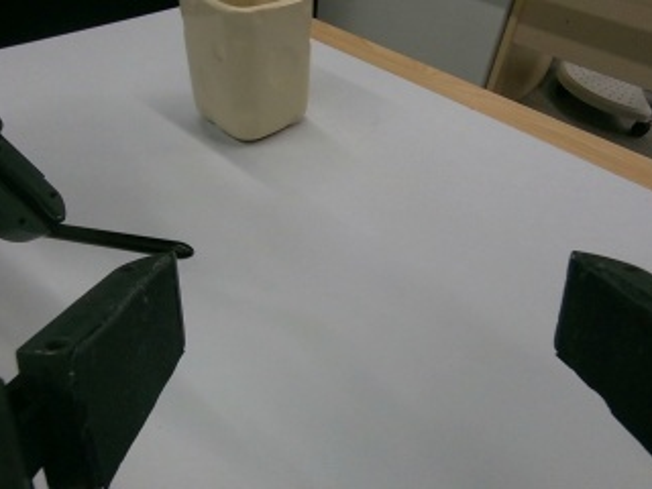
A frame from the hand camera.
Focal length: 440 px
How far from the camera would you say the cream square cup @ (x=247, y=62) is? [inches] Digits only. 12.5
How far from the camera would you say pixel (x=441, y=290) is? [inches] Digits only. 10.8
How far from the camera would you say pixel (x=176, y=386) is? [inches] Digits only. 8.7
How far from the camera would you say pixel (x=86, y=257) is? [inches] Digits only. 10.8
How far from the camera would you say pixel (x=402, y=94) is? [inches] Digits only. 17.8
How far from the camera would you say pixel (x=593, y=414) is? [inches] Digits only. 8.8
